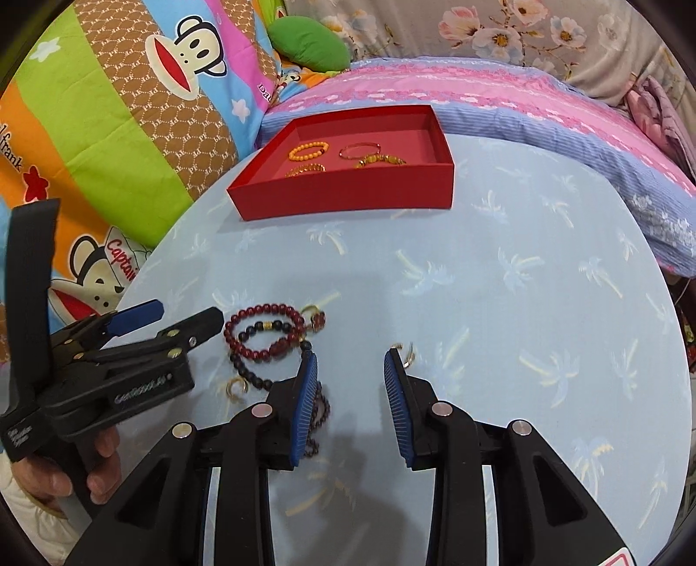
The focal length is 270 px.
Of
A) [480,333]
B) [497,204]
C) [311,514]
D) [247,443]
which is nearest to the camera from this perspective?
[247,443]

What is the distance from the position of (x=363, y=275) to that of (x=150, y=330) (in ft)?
0.753

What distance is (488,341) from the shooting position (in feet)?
0.536

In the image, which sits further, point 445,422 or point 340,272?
point 340,272

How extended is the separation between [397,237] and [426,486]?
0.197 meters

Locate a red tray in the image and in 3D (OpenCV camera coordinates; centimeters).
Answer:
(344, 196), at (-0.5, -9.6, 25.7)

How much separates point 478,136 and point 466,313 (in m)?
0.343

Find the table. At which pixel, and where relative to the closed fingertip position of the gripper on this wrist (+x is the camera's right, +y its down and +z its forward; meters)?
[500, 283], offset (0.117, -0.044, 0.058)

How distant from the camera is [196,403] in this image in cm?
17.5

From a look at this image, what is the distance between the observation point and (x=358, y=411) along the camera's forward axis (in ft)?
0.511

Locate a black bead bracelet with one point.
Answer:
(244, 370)

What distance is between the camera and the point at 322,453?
14.3 cm

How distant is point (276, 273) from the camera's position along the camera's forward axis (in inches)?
9.40

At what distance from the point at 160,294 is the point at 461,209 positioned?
34.3 centimetres

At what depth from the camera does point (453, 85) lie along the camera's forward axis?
1.602 ft

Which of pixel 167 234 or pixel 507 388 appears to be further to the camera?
pixel 167 234

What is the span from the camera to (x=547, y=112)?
355mm

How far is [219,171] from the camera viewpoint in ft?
1.383

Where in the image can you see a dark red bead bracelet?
[261,314]

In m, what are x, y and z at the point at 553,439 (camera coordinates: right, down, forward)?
(0.127, 0.091, 0.112)

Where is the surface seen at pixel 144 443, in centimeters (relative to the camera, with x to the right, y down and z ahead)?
(-17.7, 13.0, 15.6)
